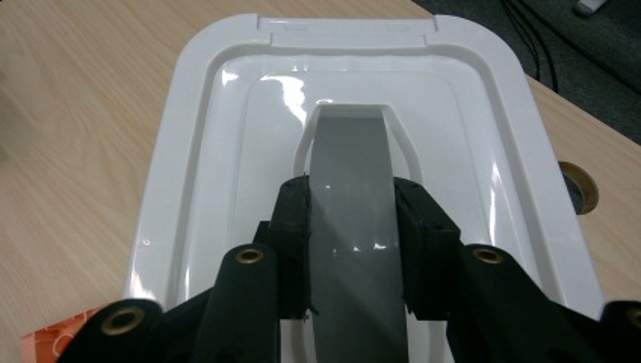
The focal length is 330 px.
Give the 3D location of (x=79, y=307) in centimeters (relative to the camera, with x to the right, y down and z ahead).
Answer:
(-17.3, 9.1, 23.4)

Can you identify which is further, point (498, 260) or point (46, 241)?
point (46, 241)

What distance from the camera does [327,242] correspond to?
0.291ft

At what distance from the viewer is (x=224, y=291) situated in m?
0.06

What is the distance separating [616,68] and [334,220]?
5.068 ft

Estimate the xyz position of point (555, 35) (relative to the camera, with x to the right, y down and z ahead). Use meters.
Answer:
(0.875, -0.541, 1.210)

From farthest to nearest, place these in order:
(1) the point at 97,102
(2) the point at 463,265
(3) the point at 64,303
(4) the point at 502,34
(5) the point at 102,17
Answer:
(4) the point at 502,34 → (5) the point at 102,17 → (1) the point at 97,102 → (3) the point at 64,303 → (2) the point at 463,265

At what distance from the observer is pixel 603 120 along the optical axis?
1.07 metres

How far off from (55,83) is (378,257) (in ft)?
1.21

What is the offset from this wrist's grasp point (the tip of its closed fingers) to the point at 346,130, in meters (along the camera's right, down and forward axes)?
(0.001, -0.025, 0.010)

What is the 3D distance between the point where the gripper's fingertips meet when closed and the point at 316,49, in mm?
105

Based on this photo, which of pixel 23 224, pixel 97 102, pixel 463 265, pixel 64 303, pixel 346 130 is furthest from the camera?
pixel 97 102

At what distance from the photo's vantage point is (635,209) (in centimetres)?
27.5

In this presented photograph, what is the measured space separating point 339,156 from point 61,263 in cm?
25.4

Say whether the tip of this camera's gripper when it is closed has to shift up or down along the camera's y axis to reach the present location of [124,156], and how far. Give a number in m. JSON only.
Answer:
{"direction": "up", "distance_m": 0.028}

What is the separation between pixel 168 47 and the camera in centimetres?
33.1

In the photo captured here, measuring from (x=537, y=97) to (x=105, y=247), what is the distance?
407 mm

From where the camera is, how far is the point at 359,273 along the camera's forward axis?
85 mm

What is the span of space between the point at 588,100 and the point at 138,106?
53.37 inches

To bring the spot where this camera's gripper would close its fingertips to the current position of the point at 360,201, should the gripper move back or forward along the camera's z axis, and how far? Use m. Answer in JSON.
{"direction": "back", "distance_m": 0.019}

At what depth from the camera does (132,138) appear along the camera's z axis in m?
0.29

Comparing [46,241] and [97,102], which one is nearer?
[46,241]

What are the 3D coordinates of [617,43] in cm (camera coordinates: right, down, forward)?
(109.3, -50.7, 120.2)

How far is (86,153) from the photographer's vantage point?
28.3 centimetres

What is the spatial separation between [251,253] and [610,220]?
32.3 cm

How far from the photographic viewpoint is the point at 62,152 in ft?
0.93

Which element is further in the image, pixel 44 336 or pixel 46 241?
pixel 46 241
